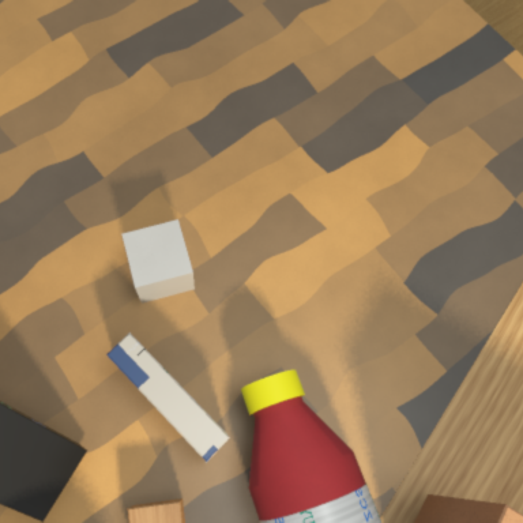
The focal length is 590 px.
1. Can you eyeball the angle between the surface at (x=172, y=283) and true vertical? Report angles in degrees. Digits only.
1
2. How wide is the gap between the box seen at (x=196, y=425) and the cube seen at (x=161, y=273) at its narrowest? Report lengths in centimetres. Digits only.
2.5
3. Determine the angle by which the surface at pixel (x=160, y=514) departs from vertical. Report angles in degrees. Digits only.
90
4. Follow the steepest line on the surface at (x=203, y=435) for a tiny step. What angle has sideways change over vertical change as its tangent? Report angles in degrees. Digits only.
90
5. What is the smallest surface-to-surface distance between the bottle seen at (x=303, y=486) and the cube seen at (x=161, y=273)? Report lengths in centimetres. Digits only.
6.6
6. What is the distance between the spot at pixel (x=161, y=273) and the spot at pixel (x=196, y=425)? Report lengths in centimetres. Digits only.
8.2
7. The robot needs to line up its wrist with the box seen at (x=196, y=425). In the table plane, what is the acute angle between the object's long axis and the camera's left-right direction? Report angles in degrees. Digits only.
44
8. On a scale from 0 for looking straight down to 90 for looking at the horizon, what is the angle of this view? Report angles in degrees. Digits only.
20
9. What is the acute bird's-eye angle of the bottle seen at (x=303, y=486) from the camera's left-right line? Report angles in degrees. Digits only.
70
